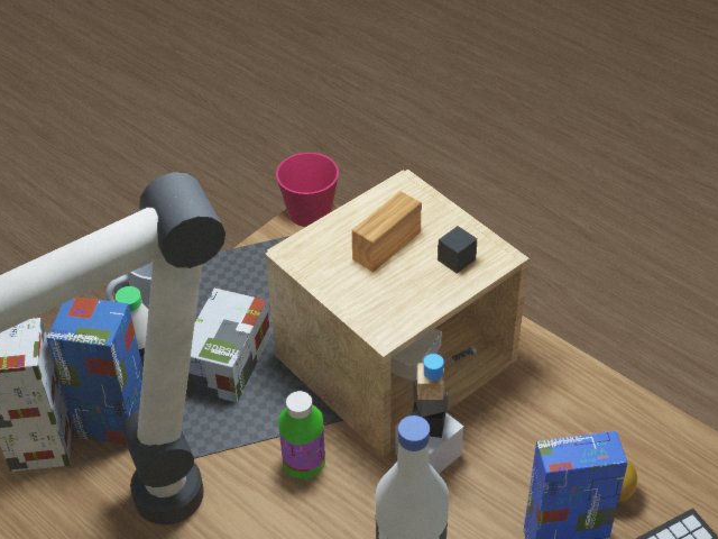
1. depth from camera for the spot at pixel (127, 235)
4 feet
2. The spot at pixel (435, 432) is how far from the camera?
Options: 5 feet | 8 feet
5 feet
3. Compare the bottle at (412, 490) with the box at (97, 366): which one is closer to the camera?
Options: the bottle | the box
the bottle
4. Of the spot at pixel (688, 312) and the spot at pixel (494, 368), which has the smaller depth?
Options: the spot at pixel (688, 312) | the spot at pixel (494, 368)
the spot at pixel (494, 368)
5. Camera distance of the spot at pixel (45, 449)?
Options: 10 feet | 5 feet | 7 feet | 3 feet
5 feet
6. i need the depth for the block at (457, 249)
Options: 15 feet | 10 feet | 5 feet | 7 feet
5 feet
